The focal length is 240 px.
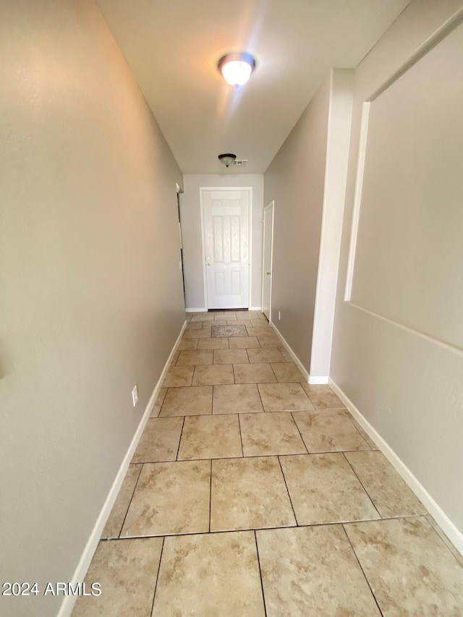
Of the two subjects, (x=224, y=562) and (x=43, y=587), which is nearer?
(x=43, y=587)

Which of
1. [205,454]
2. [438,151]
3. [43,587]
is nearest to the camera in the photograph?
[43,587]

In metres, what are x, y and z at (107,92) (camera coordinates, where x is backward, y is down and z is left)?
(-1.33, -1.21, 0.70)

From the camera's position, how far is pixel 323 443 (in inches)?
64.4

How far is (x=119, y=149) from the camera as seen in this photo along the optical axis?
4.86ft

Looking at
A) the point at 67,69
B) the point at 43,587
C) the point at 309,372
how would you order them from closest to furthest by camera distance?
the point at 43,587 → the point at 67,69 → the point at 309,372

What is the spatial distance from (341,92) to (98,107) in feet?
5.52

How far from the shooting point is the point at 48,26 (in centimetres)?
86

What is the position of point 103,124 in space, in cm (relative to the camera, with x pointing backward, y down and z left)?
(-127, -99, 69)

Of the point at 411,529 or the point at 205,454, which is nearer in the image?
the point at 411,529

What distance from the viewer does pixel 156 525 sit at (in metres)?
1.16

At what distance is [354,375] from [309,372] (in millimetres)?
505

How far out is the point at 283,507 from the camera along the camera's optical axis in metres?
1.23

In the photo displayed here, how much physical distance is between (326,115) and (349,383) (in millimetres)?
2124

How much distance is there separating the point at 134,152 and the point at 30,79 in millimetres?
1038

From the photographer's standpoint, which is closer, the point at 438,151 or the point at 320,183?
the point at 438,151

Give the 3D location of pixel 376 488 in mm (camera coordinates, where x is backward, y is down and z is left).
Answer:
(-1326, 1008, -811)

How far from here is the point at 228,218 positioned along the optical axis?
4445 millimetres

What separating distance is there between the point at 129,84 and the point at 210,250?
9.76 feet

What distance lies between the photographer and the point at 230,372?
100 inches

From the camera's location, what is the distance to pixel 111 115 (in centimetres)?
137

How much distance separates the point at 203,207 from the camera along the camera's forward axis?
14.3 ft

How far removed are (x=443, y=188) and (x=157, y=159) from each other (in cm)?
235
